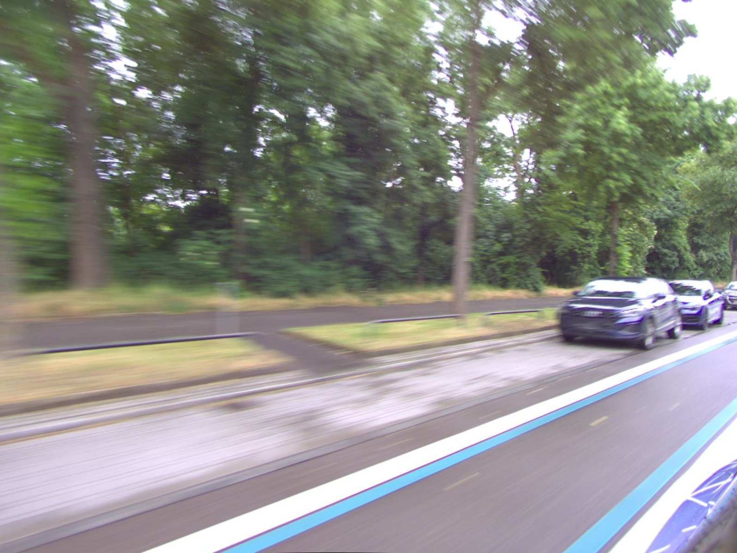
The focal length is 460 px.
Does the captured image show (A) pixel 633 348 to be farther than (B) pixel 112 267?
No

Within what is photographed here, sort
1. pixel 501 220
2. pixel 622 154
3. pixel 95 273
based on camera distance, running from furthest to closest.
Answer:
pixel 501 220 > pixel 622 154 > pixel 95 273

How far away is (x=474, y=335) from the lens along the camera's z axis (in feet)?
32.5

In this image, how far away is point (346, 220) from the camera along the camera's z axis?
16.4m

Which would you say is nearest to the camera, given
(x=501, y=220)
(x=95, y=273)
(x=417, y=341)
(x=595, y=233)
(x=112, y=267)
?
(x=417, y=341)

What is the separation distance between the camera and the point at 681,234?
46.1m

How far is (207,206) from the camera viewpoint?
16.8 meters

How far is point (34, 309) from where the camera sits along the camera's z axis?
903 centimetres

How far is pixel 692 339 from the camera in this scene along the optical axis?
11600 mm

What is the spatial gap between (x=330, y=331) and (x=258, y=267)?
5137 mm

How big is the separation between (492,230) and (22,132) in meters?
23.4

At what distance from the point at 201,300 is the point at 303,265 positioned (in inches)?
142

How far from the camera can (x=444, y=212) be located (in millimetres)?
19882

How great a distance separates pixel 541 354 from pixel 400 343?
2.78 meters

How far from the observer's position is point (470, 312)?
13982 millimetres

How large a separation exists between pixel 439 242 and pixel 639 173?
10788 mm

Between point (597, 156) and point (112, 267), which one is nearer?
point (112, 267)

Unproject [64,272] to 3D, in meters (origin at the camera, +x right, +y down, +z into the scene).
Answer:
(-9.71, -0.13, 13.89)

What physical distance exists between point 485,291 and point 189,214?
1321 cm

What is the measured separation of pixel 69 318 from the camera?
9.28 metres

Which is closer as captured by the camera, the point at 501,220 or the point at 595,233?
the point at 501,220

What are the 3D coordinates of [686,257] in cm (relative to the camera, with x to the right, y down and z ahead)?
(2800, -159, 4272)

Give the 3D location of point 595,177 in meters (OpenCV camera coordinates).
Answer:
(9.33, -3.95, 19.63)
